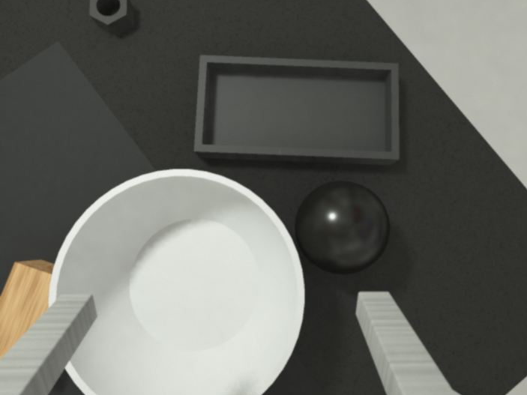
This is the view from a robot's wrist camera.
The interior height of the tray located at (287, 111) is 13 millimetres.
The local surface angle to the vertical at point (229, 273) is 90°.
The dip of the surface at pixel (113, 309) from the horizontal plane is 52°.
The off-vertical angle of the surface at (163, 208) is 38°.
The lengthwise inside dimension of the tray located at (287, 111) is 126 millimetres.
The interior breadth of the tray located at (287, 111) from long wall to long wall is 57 millimetres.
